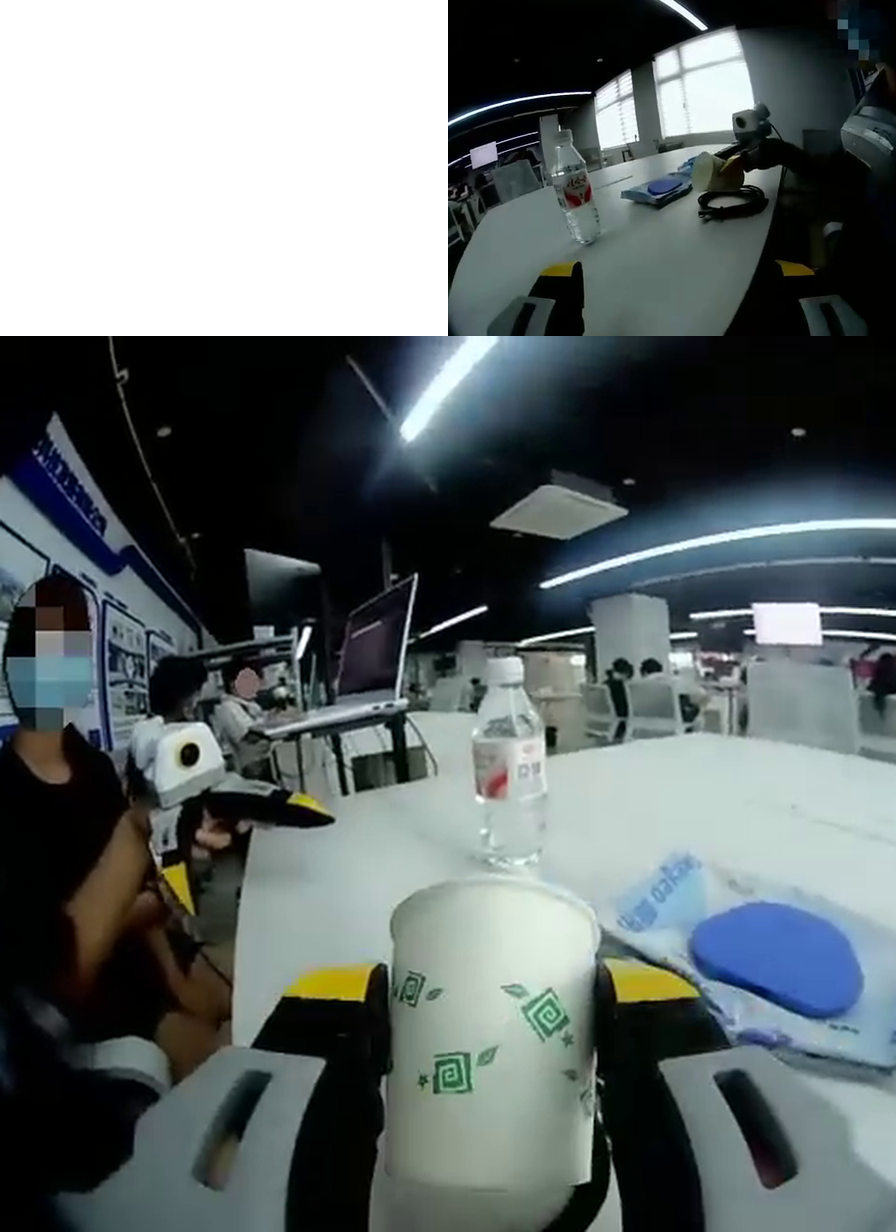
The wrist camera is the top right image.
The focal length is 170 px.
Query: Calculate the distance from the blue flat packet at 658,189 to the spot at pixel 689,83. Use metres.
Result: 2.77 metres
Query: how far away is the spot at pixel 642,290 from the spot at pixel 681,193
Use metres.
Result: 0.27 metres
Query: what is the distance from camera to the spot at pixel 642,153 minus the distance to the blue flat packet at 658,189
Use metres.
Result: 1.66 metres
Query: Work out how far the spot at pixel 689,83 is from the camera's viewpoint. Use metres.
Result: 2.71 metres
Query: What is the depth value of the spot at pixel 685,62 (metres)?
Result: 2.65 metres
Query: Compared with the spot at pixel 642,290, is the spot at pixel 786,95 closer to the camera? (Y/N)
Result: N
